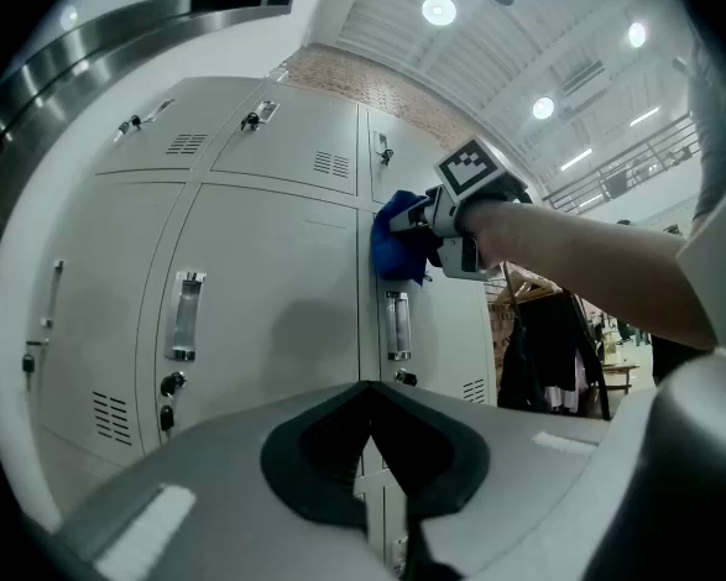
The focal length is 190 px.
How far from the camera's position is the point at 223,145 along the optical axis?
0.249m

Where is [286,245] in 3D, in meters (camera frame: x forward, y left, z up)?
(0.250, 0.108, 0.064)

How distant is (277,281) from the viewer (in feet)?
0.766

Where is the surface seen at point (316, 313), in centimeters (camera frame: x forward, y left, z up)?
(24.1, 6.2, -3.0)

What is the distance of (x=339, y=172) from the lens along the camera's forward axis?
32.5 centimetres

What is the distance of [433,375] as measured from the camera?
28.1cm

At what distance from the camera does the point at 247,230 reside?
235 millimetres

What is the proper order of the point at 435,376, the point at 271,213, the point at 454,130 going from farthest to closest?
the point at 454,130 > the point at 435,376 > the point at 271,213

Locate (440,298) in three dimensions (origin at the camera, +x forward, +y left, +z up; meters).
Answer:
(0.331, -0.145, -0.015)

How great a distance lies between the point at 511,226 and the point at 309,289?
0.247m

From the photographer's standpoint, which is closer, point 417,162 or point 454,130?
point 417,162

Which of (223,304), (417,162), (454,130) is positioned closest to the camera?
(223,304)

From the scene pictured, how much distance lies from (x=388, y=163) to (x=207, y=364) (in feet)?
1.651

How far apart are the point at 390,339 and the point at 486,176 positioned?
0.783ft

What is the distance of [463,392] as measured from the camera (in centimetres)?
29.4

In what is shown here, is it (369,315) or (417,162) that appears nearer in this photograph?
(369,315)

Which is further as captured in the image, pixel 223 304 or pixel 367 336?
pixel 367 336

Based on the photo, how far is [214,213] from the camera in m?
0.220

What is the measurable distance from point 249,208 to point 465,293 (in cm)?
42.4

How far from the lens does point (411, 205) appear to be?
0.266m

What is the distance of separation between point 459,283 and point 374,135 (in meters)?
0.434

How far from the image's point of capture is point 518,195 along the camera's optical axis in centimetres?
17.0

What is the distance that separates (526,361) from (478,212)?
3.184ft
